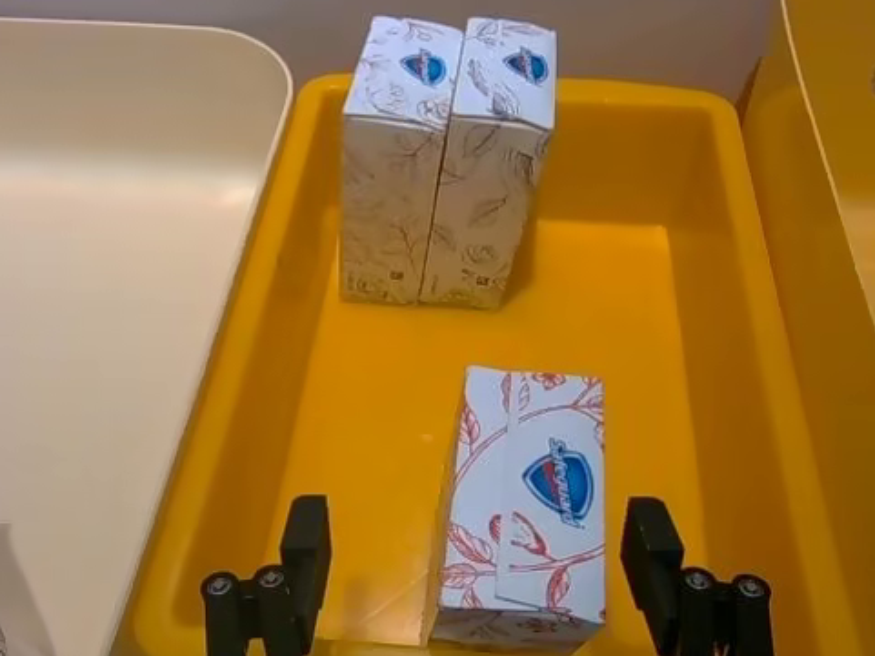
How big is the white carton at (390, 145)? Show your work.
True size ≈ 11.1 cm
Edges: (364, 299), (412, 20)
Size in the image = sqrt((412 - 364)^2 + (299 - 20)^2) = 283 px
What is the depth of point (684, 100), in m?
0.294
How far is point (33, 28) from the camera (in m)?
0.315
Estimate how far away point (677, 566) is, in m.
0.153
